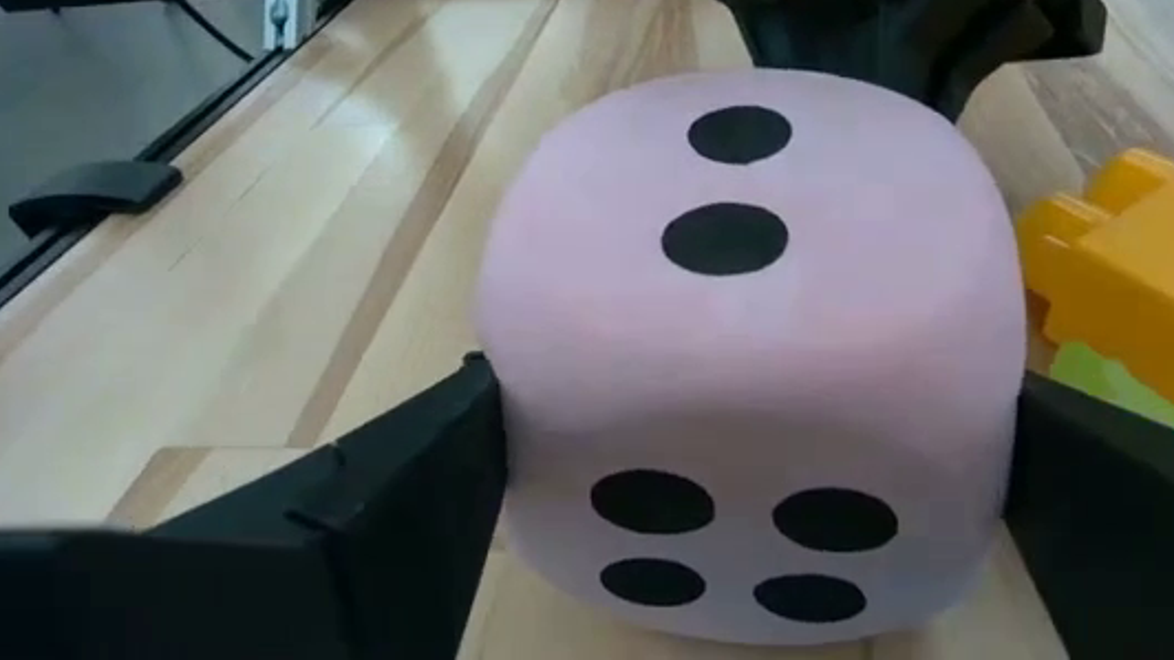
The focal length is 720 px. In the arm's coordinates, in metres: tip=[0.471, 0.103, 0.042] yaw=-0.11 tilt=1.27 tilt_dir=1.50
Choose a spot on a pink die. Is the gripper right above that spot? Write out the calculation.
Pink die: pixel (753, 303)
Where the gripper would land: (751, 389)
Gap right in the picture ≈ 0.001 m
Gap up in the picture ≈ -0.011 m (measured in the arm's xy plane; from this camera angle, the point appears above the landing spot)
Picture right, in the arm's axes = (cos(yaw), sin(yaw)) = (cos(-0.11), sin(-0.11)) = (0.994, -0.110)
Picture up, in the arm's axes = (-sin(yaw), cos(yaw)) = (0.110, 0.994)
Move = gap right · picture right + gap up · picture up = 0.001 · (0.994, -0.110) + (-0.011) · (0.110, 0.994) = (0.000, -0.011) m
New position = tip + move = (0.471, 0.103) + (0.000, -0.011) = (0.471, 0.092) m
Distance to move = √(0.000² + (-0.011)²) = 0.011 m
Lined up (within 0.02 m)? 0.011 < 0.02, so yes
